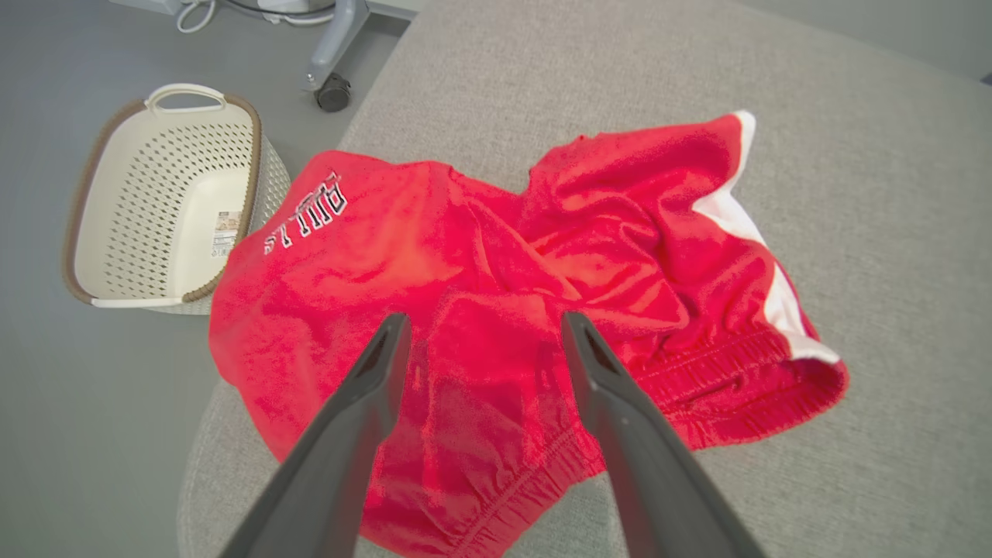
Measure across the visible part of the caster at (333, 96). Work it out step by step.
Real size ≈ 6.9 cm
Edge pixels: (322, 109), (347, 81)
Size in the image = √((347 - 322)² + (109 - 81)²) = 38 px
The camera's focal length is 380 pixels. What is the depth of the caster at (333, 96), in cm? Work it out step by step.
Depth = focal length · real size / size in the image = 380 · 6.9 / 38 = 69.0 cm
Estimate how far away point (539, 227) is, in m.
0.162
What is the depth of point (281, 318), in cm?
18.0
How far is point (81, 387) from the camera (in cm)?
56.1
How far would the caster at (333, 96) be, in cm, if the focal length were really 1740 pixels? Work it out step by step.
Depth = focal length · real size / size in the image = 1740 · 6.9 / 38 = 315.9 cm
